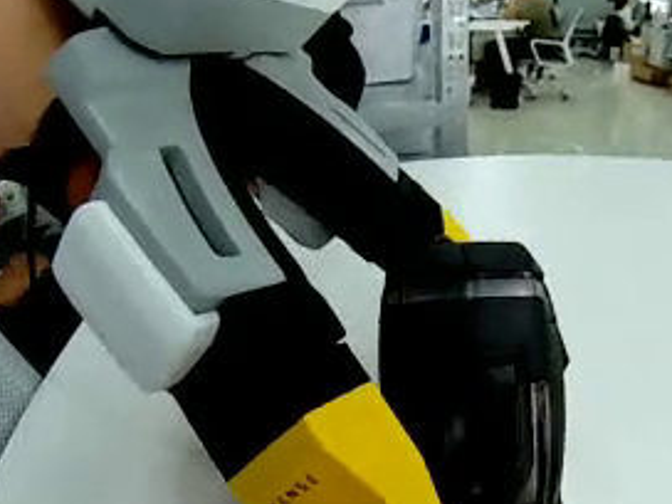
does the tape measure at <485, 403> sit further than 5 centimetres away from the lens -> Yes
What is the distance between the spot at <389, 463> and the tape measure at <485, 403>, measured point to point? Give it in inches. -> 1.1 inches
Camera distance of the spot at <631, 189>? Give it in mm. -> 391 millimetres
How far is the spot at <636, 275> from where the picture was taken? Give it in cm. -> 26.5 centimetres
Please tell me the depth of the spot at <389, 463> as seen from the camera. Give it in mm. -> 83 millimetres
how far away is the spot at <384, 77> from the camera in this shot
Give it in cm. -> 114.7 centimetres
